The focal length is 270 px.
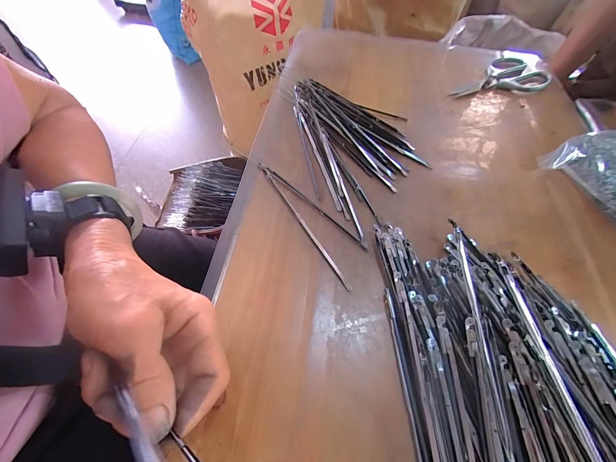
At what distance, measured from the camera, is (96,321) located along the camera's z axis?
0.480 ft

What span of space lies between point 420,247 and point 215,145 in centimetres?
109.7

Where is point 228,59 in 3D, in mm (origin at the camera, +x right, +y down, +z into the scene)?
(-204, -444, 702)

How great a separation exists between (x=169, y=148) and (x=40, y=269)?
3.675ft

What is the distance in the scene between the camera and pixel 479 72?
485mm

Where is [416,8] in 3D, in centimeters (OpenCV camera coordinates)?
(28.1, -57.8, 70.7)

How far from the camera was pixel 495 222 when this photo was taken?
1.015 ft

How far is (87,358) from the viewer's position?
0.509 ft

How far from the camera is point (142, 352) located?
145 mm

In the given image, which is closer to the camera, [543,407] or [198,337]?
[198,337]

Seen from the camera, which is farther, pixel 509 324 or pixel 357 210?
pixel 357 210

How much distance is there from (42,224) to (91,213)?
2.7 cm

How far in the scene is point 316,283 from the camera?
26.2 cm

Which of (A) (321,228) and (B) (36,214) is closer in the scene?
(B) (36,214)

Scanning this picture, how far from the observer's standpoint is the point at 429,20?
2.497 ft

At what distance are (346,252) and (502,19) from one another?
2.725 feet

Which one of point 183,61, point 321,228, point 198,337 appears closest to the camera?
point 198,337

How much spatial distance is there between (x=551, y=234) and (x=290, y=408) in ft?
1.093

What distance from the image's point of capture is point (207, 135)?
4.006 feet

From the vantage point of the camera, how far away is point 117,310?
0.485 feet

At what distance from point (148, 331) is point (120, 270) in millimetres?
43

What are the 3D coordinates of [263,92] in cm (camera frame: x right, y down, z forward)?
(-13.1, -40.2, 79.1)

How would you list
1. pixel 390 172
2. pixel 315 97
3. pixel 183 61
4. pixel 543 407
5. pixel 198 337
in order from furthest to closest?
pixel 183 61, pixel 315 97, pixel 390 172, pixel 543 407, pixel 198 337
